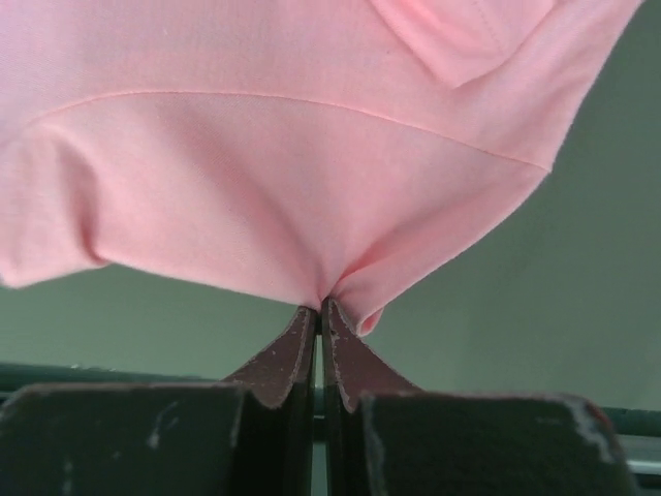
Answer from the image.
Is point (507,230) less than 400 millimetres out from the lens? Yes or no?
yes
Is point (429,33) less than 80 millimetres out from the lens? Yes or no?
no
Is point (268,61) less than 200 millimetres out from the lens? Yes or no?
yes
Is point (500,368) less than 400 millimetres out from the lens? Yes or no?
yes
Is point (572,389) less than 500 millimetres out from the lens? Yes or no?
yes
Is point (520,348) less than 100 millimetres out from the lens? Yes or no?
no
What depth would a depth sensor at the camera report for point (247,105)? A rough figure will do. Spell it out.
one hundred forty-six millimetres
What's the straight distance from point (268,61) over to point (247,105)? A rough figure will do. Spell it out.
seventeen millimetres
